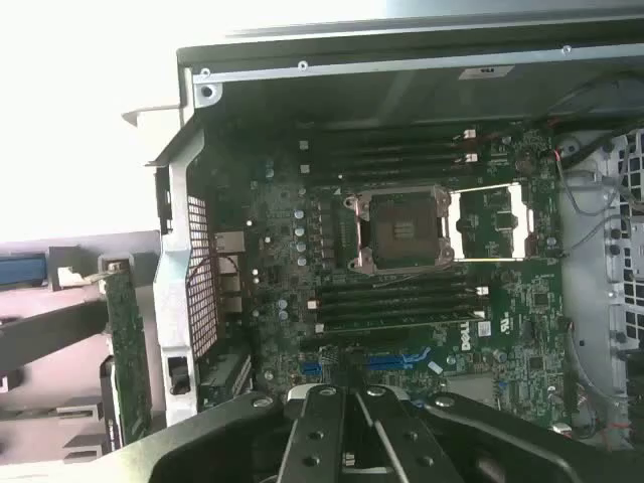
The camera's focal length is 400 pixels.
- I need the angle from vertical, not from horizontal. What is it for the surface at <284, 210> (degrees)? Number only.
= 88
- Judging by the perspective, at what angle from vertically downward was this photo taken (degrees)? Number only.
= 1
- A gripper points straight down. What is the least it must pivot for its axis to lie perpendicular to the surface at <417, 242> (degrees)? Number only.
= 1
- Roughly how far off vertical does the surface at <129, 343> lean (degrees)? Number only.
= 6
